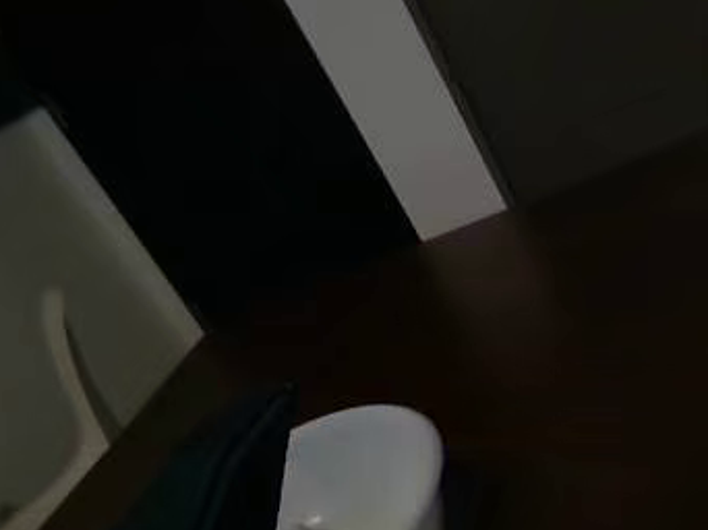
**What's the distance between point (179, 417) and point (195, 514)?
Options: 18.1 inches | 30.4 inches**
30.4 inches

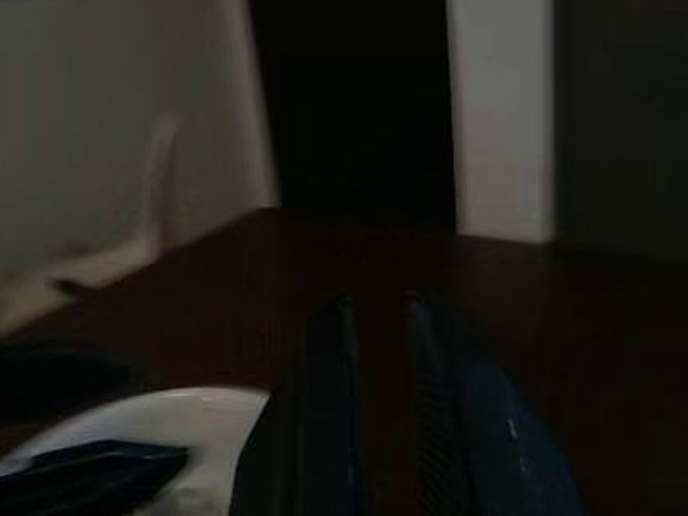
**What's the distance between point (306, 388) and point (40, 490)?
Options: 9.9 inches | 5.1 inches**
5.1 inches

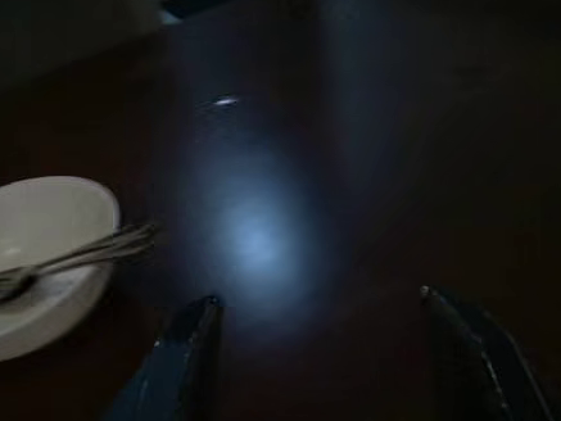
**What's the distance between point (319, 204) and point (312, 236)?
Options: 0.9 inches | 1.4 inches**
1.4 inches

